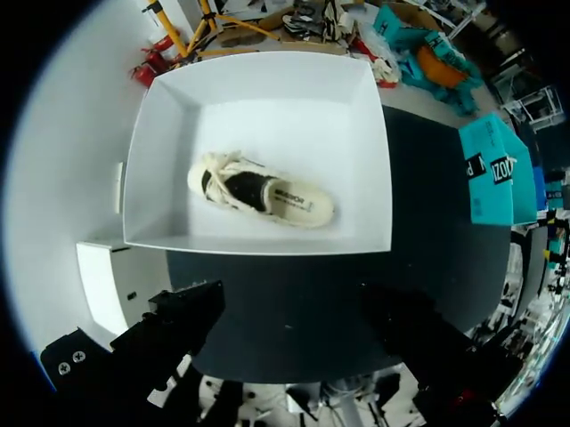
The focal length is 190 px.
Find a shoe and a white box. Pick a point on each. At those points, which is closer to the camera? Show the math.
Shoe: at (232, 181), depth ≈ 27.5 cm
White box: at (299, 113), depth ≈ 34.0 cm
Comparison: 27.5 < 34.0
Closer: shoe
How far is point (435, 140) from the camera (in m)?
0.348
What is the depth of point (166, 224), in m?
0.322
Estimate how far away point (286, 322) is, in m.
0.345
